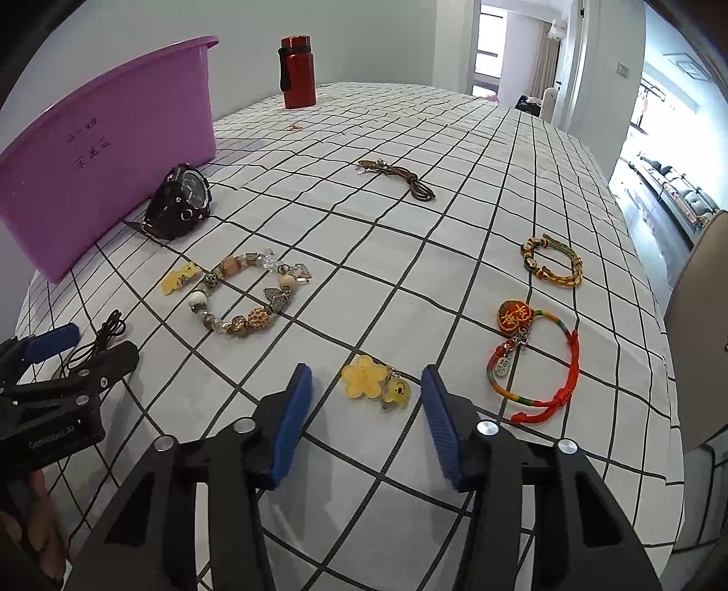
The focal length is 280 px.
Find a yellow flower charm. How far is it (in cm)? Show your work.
Pixel: (365, 376)
Endpoints: (341, 377), (386, 377)
Size in pixels = 386 − 341 = 45 px
Real size ≈ 2.1 cm
Depth = focal length × real size / size in pixels = 280 × 2.1 / 45 = 13.1 cm
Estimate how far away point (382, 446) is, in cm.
10.9
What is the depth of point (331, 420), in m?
0.116
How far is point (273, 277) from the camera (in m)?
0.168
